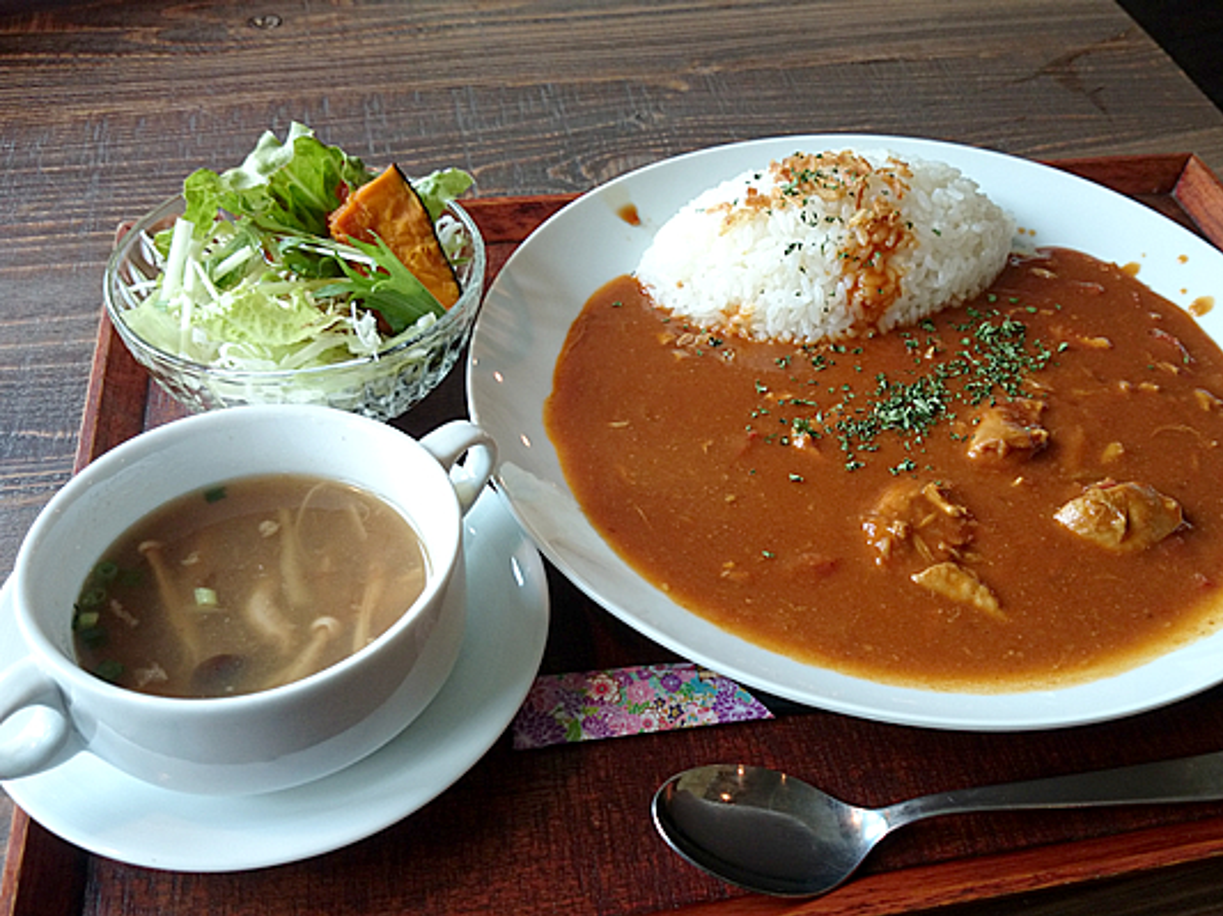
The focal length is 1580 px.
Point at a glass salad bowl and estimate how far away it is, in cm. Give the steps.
Location: (301, 384)
Edge pixels: (118, 329), (466, 343)
Size in pixels = √((466 - 118)² + (343 - 329)²) = 348 px
True size ≈ 10.7 cm
Distance from the camera = focal length · true size / size in pixels = 1580 · 10.7 / 348 = 48.6 cm
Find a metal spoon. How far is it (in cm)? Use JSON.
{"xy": [845, 834], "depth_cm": 40.6}
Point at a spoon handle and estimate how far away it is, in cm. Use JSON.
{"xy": [1134, 783], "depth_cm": 41.8}
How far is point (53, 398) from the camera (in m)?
0.518
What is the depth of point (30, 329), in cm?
54.5
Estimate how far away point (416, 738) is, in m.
0.400
